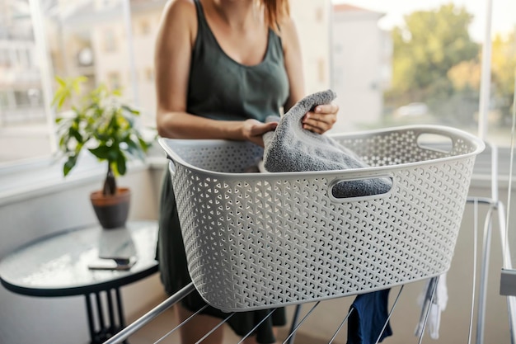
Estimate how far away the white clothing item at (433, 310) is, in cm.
80.2
